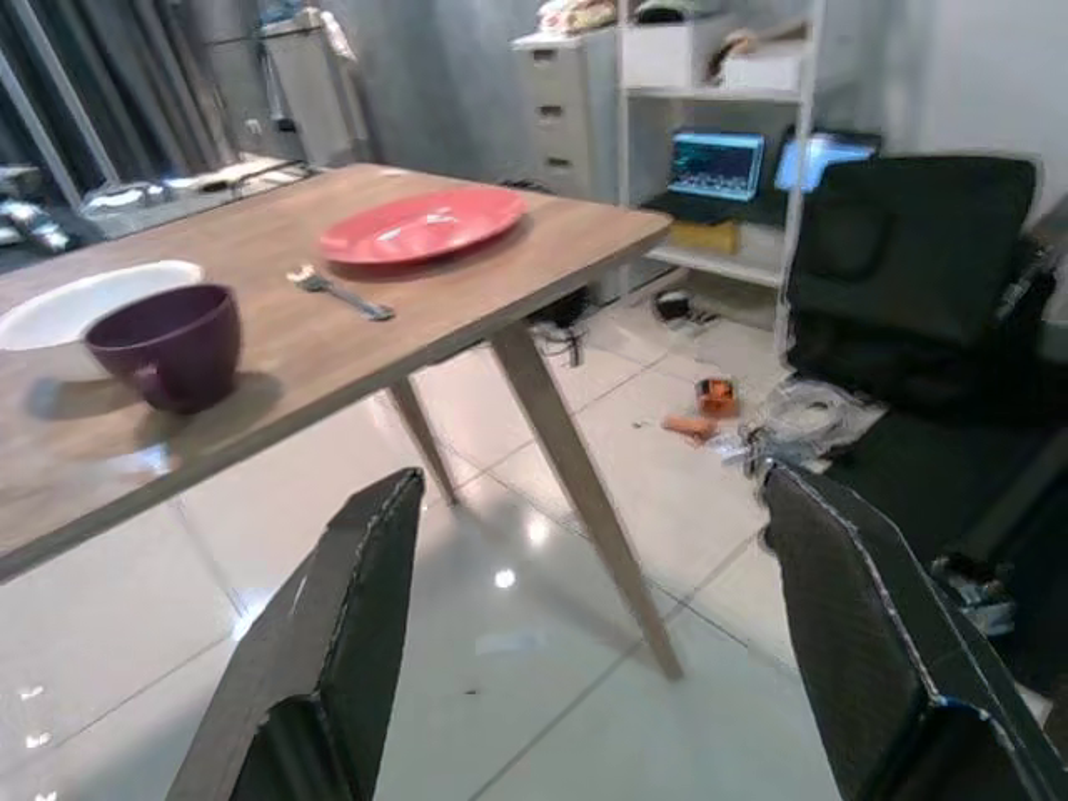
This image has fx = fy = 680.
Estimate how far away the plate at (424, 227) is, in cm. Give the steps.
Real span ≈ 22.1 cm
Edge pixels: (322, 251), (528, 204)
Apparent span = √((528 − 322)² + (251 − 204)²) = 211 px
Depth = focal length × real span / apparent span = 680 × 22.1 / 211 = 71.2 cm
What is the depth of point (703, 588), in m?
1.08
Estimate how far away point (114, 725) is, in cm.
103.0
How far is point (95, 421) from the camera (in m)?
0.49
